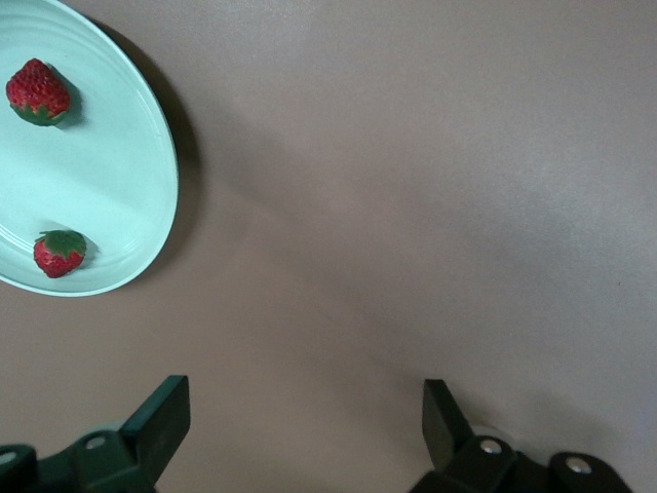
mint-green plate position in the image: x=123, y=153
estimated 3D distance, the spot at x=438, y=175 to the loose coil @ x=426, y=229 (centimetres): not in the image
